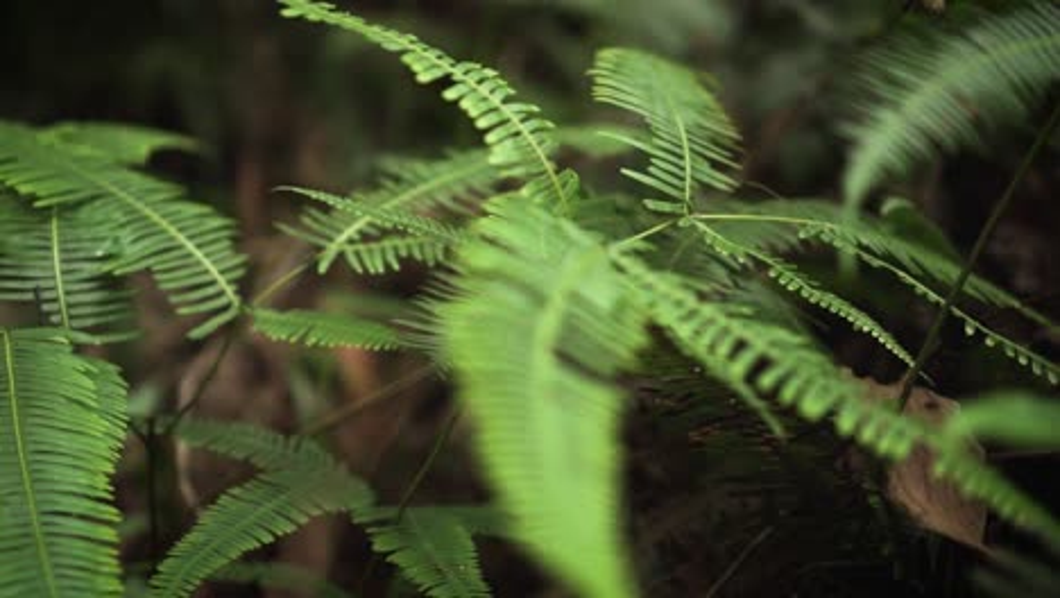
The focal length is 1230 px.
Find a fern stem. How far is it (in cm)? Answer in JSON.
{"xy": [426, 465], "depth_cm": 78.7}
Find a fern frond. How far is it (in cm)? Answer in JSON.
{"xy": [392, 198], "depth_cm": 92.0}
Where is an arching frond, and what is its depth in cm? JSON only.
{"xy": [807, 291], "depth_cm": 70.5}
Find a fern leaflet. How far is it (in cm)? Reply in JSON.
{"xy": [325, 329], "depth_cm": 82.3}
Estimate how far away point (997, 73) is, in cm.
74.2
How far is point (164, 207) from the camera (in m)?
0.867
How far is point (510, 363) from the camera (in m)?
0.545
